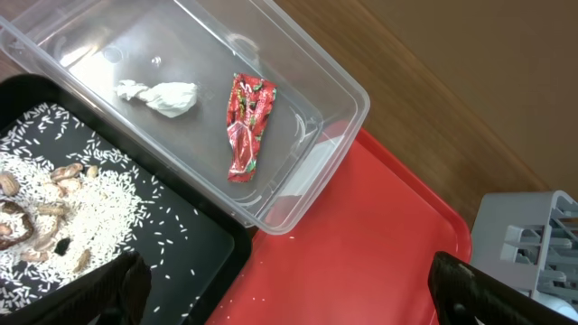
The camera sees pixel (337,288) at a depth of 14.4 inches.
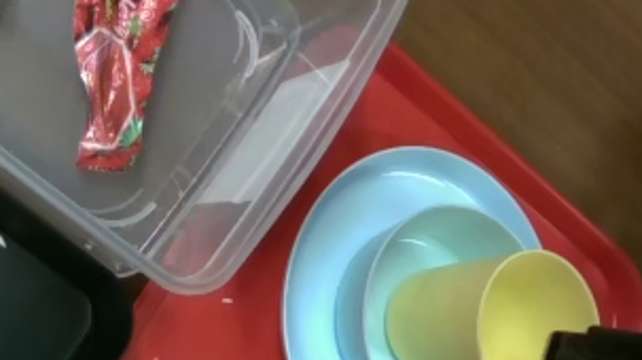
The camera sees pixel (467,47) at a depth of 18.7 inches.
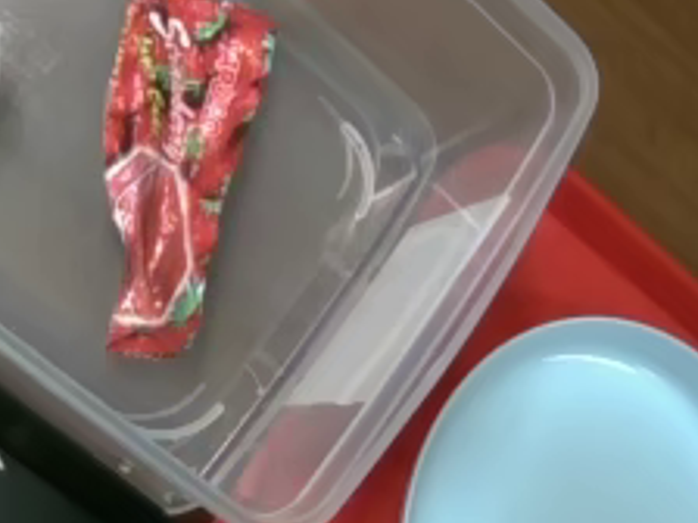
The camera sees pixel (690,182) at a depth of 18.4 inches.
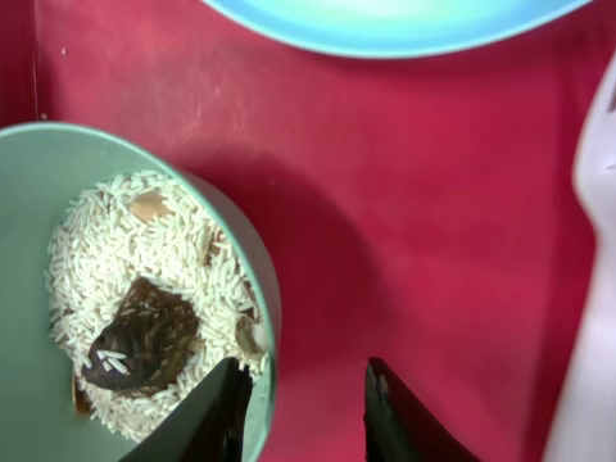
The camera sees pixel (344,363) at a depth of 5.8 inches.
